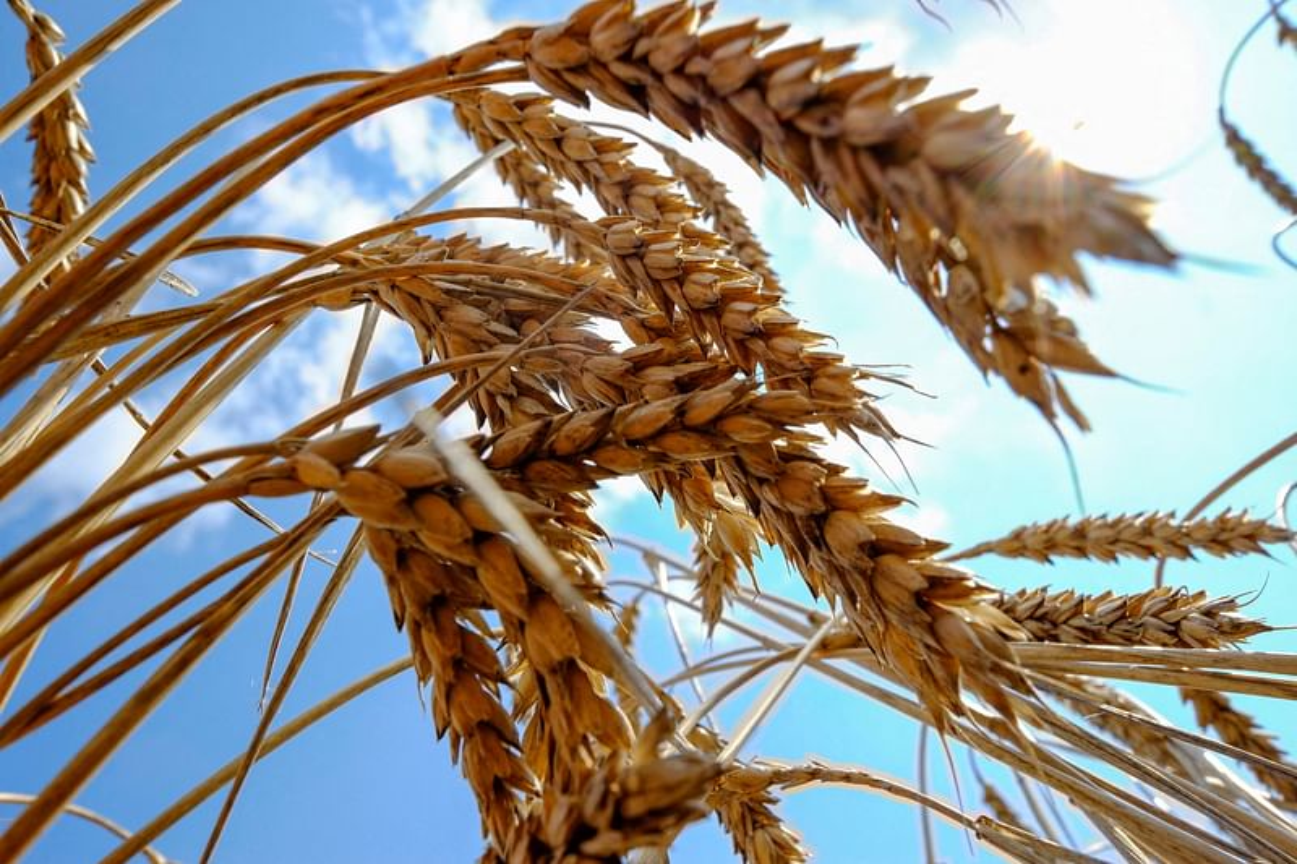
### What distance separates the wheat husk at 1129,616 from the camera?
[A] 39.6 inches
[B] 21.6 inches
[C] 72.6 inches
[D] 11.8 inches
D

